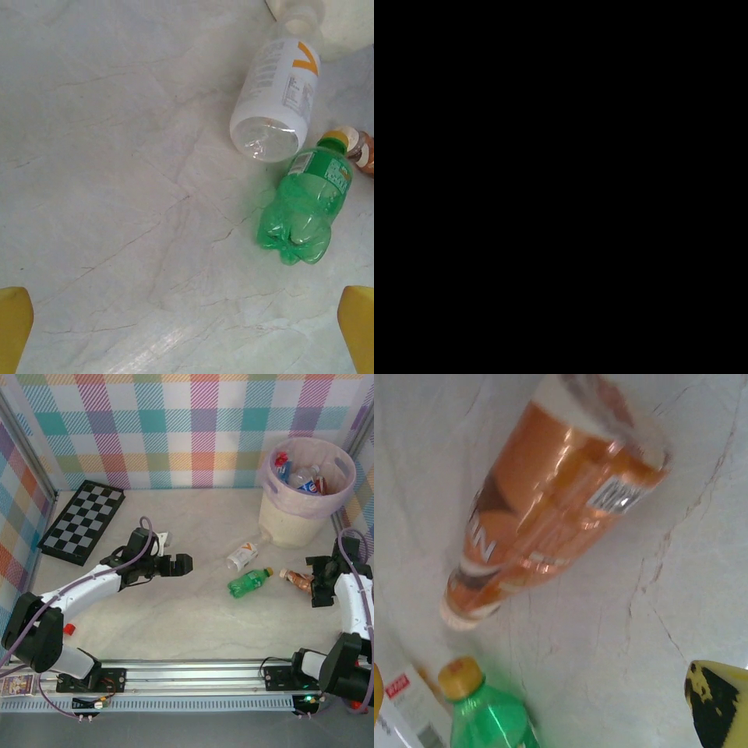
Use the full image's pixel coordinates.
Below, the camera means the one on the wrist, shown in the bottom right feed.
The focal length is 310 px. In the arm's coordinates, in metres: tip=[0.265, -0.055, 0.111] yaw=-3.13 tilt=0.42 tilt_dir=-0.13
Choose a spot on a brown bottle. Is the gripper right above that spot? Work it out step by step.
Brown bottle: pixel (548, 499)
Spot straight below the gripper: (601, 560)
Offset right in the picture ≈ -0.008 m
Offset up in the picture ≈ 0.047 m
Picture right, in the arm's axes = (cos(yaw), sin(yaw)) = (cos(-3.13), sin(-3.13)) = (-1.000, -0.012)
Picture up, in the arm's axes = (-sin(yaw), cos(yaw)) = (0.012, -1.000)
Move = offset right × picture right + offset up × picture up = -0.008 × (-1.000, -0.012) + 0.047 × (0.012, -1.000) = (0.009, -0.047) m
New position = tip + move = (0.265, -0.055) + (0.009, -0.047) = (0.274, -0.102) m
Length of the move = √(0.009² + (-0.047)²) = 0.048 m
Lined up (within 0.02 m)? 0.048 ≥ 0.02, so no
